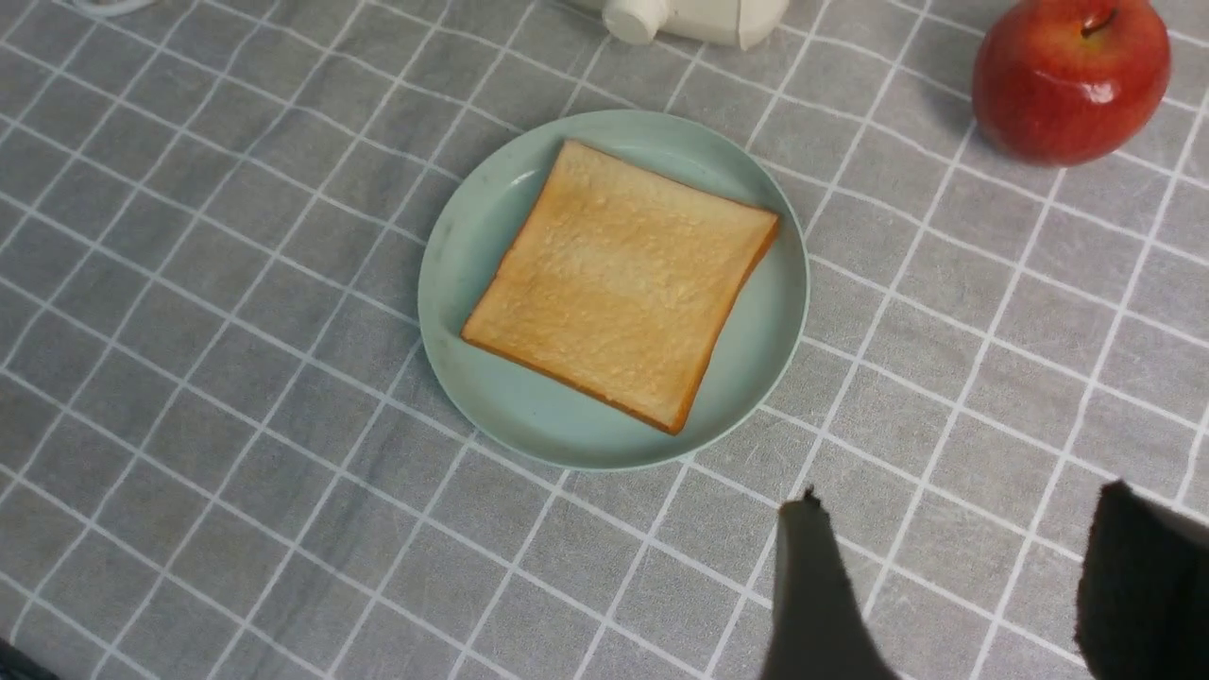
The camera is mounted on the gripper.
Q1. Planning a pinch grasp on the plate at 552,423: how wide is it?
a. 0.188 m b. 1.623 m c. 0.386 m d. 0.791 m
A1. a.

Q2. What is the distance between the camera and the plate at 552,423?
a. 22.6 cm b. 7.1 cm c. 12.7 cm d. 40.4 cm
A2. d.

